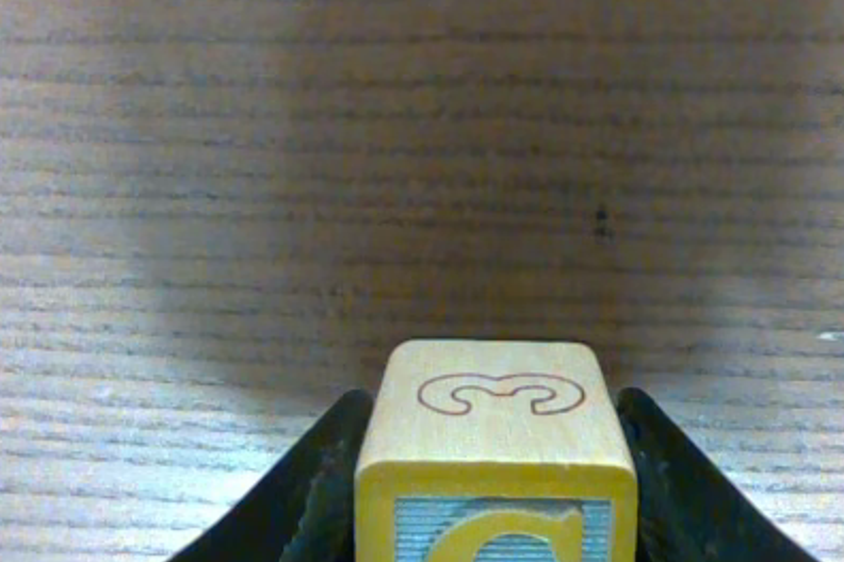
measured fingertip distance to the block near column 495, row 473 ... 1.0 inches
